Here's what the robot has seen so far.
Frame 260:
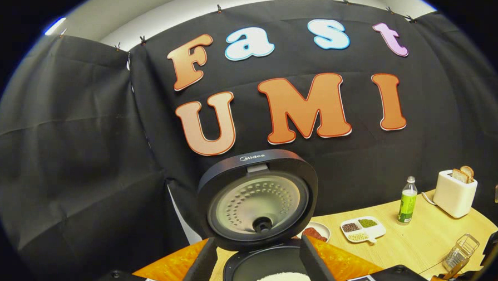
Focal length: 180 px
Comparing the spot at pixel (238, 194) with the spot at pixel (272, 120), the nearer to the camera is the spot at pixel (238, 194).
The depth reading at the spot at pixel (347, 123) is 63.3 centimeters.
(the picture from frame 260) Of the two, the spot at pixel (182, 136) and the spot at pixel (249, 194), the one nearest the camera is the spot at pixel (249, 194).
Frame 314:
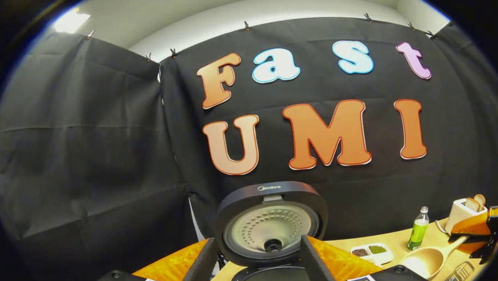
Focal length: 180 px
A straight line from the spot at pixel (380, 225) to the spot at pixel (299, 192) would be 61.4 centimeters long.
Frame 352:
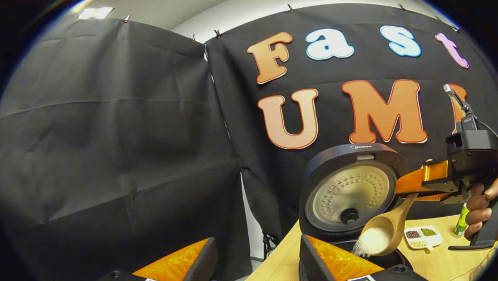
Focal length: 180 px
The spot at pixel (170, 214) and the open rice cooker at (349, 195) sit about 64.3 centimeters from each other.
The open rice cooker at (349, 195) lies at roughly 29.8 centimeters from the camera.
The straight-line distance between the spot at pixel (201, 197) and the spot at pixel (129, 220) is 37.3 centimeters.
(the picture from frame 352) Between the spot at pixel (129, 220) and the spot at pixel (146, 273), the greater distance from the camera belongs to the spot at pixel (129, 220).
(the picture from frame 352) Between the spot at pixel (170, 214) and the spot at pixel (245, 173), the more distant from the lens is the spot at pixel (245, 173).
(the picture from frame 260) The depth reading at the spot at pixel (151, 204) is 77.2 centimeters.
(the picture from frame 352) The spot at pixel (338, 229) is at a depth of 31.7 centimeters.
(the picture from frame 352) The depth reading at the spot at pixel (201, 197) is 77.2 centimeters.
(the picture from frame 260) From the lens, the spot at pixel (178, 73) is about 85.6 centimeters away.
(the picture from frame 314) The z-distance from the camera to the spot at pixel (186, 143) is 102.1 centimeters.
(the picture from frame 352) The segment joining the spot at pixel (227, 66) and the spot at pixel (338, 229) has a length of 114.3 centimeters.
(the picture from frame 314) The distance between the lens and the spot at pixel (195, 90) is 100.2 centimeters.
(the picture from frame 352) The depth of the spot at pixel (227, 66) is 108.0 centimeters.
